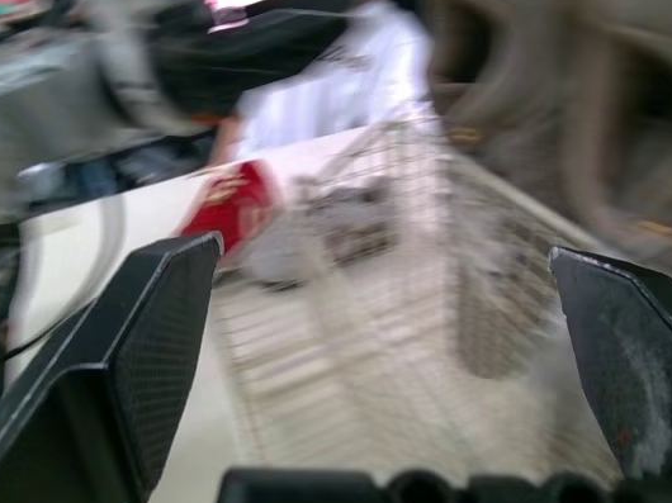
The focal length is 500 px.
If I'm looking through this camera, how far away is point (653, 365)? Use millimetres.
66
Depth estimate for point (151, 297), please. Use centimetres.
6.9
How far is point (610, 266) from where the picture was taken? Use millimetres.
80
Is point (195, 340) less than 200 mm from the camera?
yes
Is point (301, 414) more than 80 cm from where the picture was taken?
no
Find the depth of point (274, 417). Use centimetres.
34.1
